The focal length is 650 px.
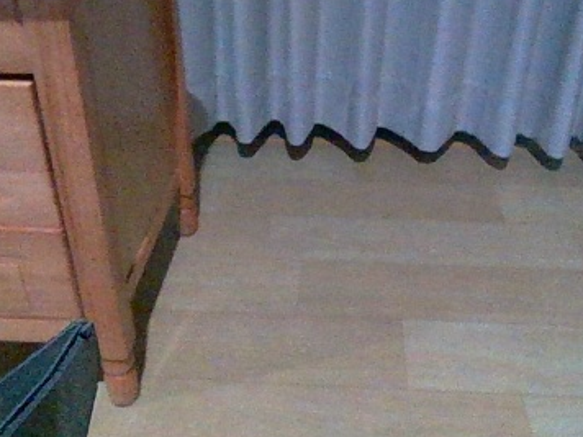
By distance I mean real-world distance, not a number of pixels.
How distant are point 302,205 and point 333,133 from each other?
278 millimetres

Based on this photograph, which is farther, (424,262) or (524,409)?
(424,262)

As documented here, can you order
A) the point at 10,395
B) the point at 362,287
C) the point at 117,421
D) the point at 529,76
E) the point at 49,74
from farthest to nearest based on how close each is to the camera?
the point at 529,76
the point at 362,287
the point at 117,421
the point at 49,74
the point at 10,395

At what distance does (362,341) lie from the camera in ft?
2.836

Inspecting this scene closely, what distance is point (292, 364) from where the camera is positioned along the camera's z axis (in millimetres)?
831

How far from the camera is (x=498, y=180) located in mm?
1223

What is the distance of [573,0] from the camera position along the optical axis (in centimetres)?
109.1

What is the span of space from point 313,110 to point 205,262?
14.88 inches

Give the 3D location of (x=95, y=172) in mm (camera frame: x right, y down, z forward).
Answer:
(-171, -40, 573)

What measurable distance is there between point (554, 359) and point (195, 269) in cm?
52.0

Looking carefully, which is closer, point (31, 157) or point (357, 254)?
point (31, 157)

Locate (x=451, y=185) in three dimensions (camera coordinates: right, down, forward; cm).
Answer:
(29.8, -6.1, 120.8)

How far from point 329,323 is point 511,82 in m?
0.580

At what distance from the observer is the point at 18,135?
55.3 cm

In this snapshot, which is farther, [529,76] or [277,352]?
[529,76]

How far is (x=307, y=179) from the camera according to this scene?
1.216 m

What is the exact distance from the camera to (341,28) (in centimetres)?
111.6

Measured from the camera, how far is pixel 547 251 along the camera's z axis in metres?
1.042

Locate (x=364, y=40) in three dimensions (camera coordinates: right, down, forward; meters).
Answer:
(0.125, -0.306, 1.105)

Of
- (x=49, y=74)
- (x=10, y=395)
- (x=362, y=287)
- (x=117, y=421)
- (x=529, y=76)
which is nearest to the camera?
(x=10, y=395)

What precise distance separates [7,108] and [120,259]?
18.4cm

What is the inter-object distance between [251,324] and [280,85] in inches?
19.57

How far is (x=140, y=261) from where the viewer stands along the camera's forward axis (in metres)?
0.722
